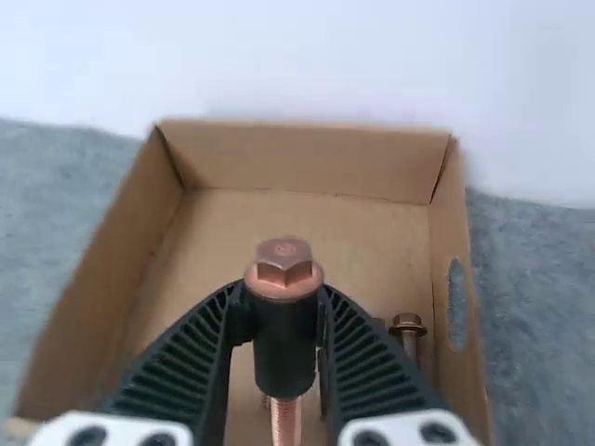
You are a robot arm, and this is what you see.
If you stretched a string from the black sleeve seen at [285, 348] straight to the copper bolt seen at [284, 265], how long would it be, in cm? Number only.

2.8

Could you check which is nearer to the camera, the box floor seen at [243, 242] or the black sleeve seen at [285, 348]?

black sleeve

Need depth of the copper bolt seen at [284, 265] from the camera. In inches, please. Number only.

4.3

